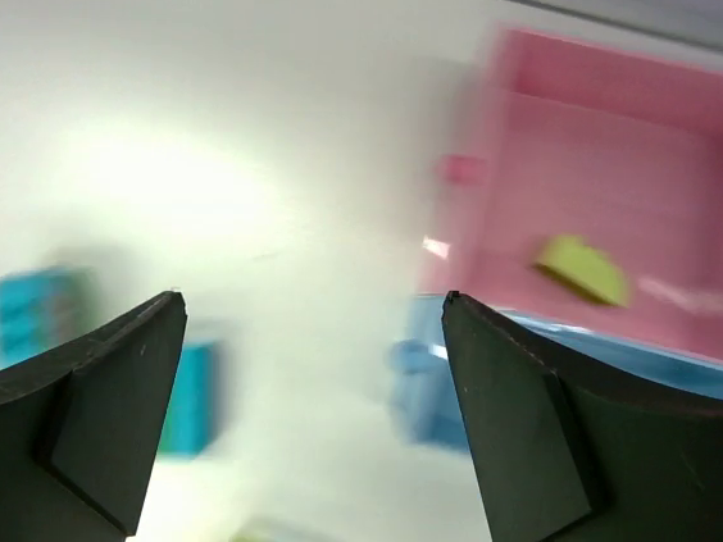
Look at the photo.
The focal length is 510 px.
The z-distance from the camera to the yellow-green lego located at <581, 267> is 29.4 centimeters.
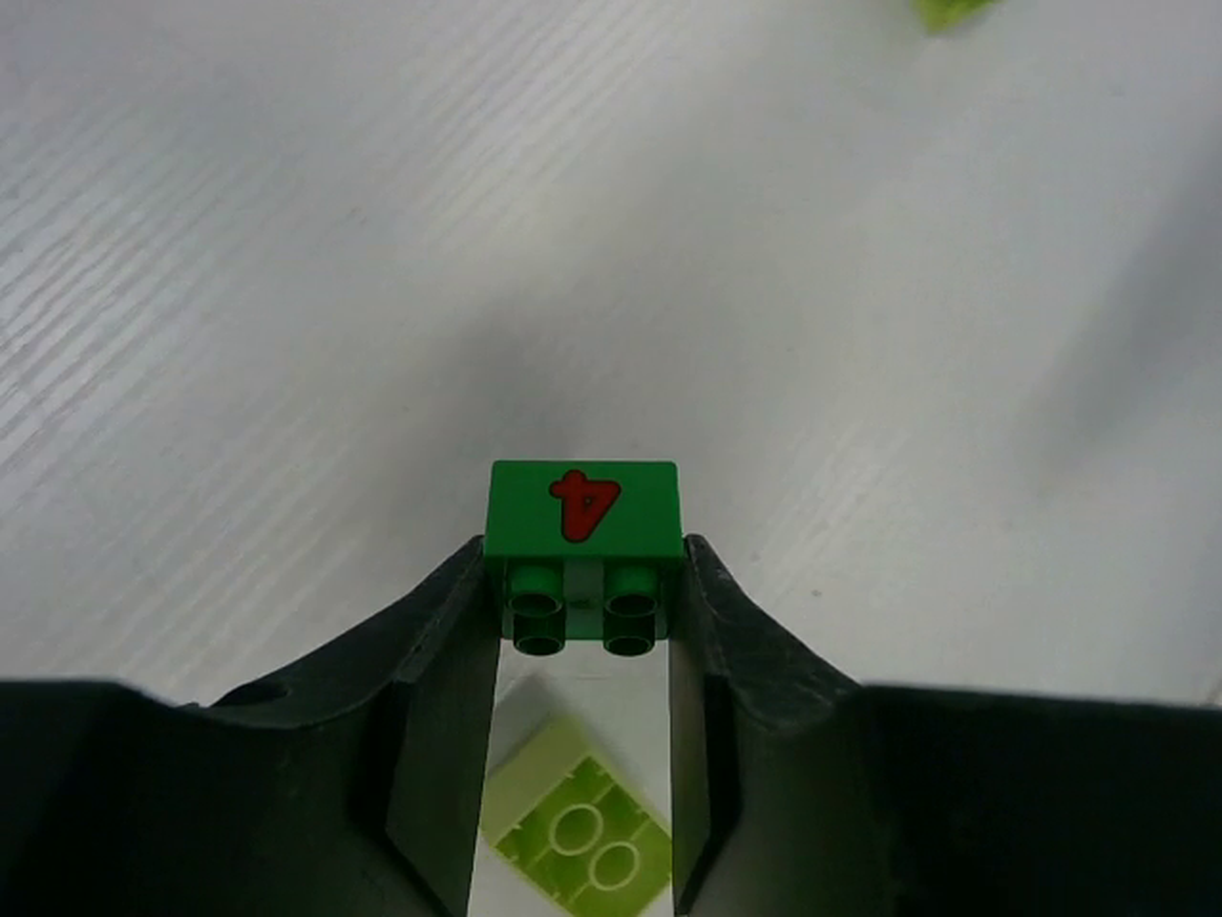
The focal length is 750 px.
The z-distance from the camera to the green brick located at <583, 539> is 11.9 centimeters.
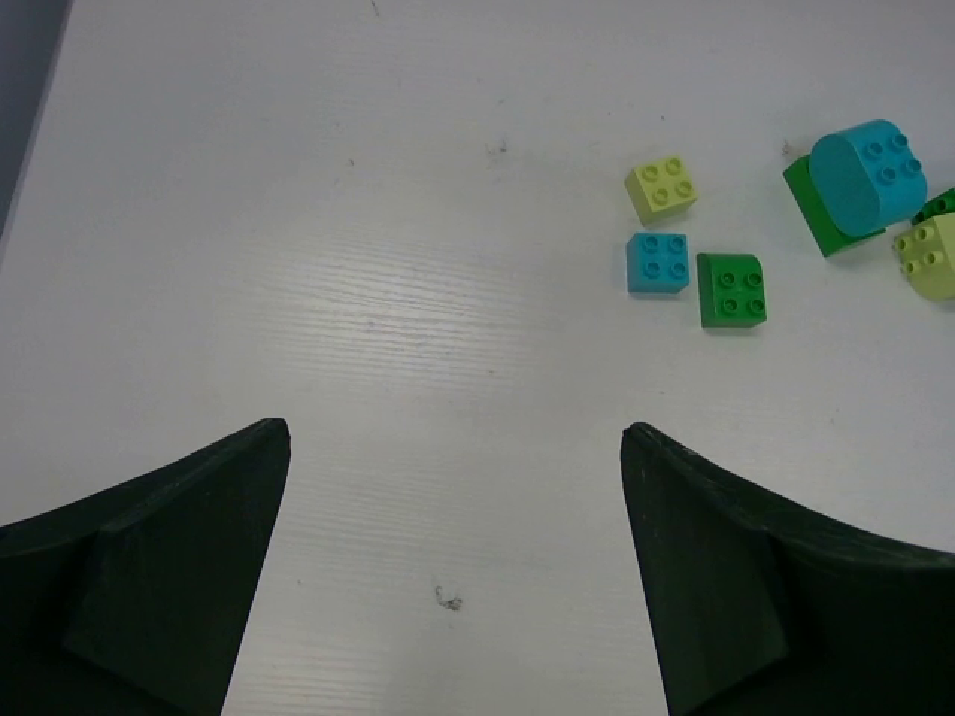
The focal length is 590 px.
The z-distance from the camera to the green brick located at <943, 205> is 35.4 centimeters.
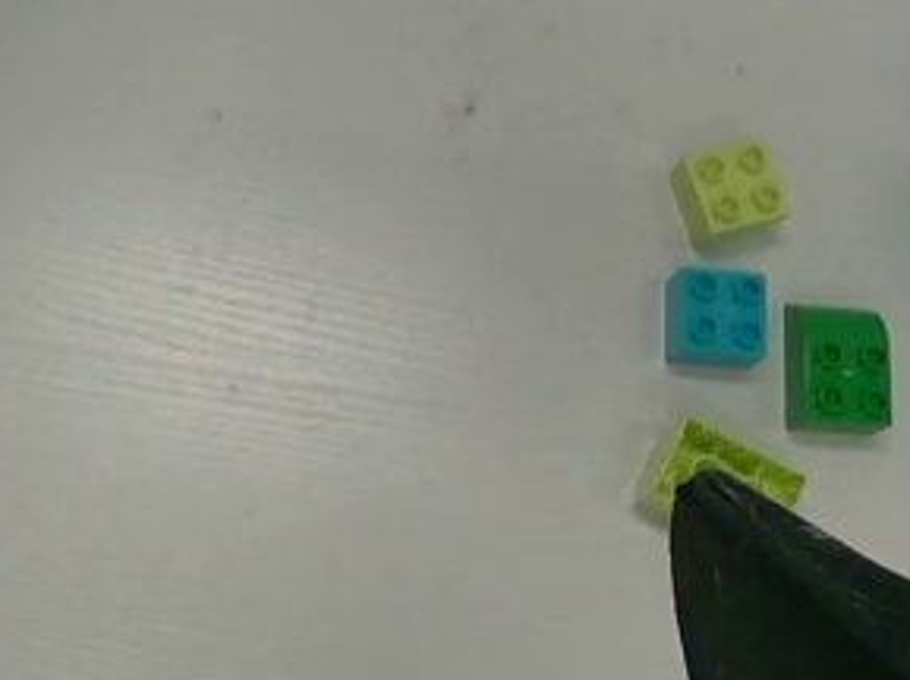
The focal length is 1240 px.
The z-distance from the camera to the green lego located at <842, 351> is 43.2 centimeters.
